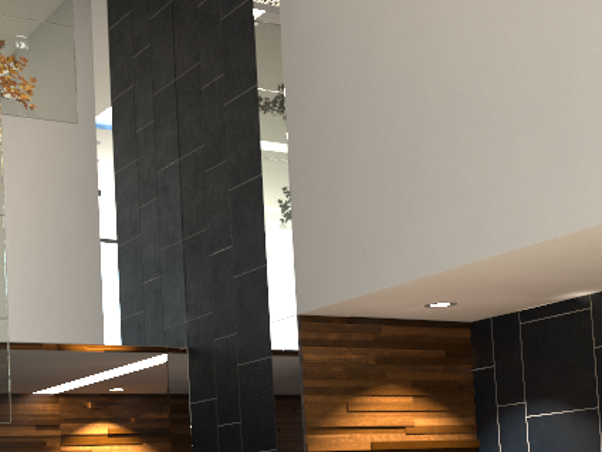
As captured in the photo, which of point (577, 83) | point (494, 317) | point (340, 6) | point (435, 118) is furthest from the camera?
point (494, 317)

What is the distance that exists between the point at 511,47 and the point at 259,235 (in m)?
2.31

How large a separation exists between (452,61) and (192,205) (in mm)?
2702

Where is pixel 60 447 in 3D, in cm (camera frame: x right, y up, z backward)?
(-212, -194, -1060)

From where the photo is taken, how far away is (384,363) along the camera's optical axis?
732 centimetres

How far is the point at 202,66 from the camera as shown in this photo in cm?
830

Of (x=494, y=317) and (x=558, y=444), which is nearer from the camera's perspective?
(x=558, y=444)

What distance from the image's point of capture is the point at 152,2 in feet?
28.4

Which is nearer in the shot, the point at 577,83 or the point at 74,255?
the point at 577,83

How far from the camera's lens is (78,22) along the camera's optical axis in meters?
8.31

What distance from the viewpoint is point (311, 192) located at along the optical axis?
23.2 feet

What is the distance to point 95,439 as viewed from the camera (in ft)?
35.4

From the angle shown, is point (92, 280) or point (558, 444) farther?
point (92, 280)

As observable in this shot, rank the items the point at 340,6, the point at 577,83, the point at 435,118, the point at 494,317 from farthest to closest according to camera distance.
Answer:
the point at 494,317 → the point at 340,6 → the point at 435,118 → the point at 577,83

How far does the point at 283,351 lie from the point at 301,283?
43 centimetres

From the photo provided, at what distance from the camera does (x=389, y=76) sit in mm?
6530

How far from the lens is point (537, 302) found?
23.4 feet

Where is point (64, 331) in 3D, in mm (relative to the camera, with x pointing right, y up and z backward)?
(-1503, -675, -7745)

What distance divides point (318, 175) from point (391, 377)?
1307mm

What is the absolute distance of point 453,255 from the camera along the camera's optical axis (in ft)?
19.6

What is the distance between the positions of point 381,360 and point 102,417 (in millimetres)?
4312

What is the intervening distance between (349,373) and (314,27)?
1.98 m

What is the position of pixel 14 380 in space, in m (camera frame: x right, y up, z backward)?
(-2.25, -1.21, -9.53)
